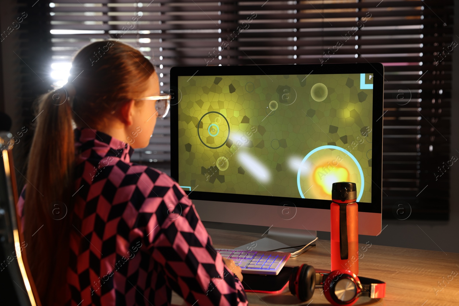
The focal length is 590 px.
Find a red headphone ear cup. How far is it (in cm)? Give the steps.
Location: (306, 283)
Endpoints: (304, 301), (308, 265)
Size in the image = √((308 - 304)² + (301 - 265)²) = 36 px
Physical size ≈ 8.1 cm
Depth = focal length × physical size / size in the image = 590 × 8.1 / 36 = 132.8 cm
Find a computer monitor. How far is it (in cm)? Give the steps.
Location: (278, 143)
Endpoints: (171, 136), (381, 151)
Size in the image = √((381 - 171)² + (151 - 136)²) = 211 px
Physical size ≈ 58.9 cm
Depth = focal length × physical size / size in the image = 590 × 58.9 / 211 = 164.7 cm
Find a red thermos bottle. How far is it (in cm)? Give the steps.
Location: (344, 226)
Endpoints: (344, 181), (344, 269)
Size in the image = 269 - 181 = 88 px
Physical size ≈ 21.4 cm
Depth = focal length × physical size / size in the image = 590 × 21.4 / 88 = 143.5 cm
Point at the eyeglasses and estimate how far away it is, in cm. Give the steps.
Location: (160, 103)
Endpoints: (134, 98), (169, 107)
Size in the image = √((169 - 134)² + (107 - 98)²) = 36 px
Physical size ≈ 8.7 cm
Depth = focal length × physical size / size in the image = 590 × 8.7 / 36 = 142.6 cm
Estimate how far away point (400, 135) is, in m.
2.207
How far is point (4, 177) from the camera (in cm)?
94.1
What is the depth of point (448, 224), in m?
2.139
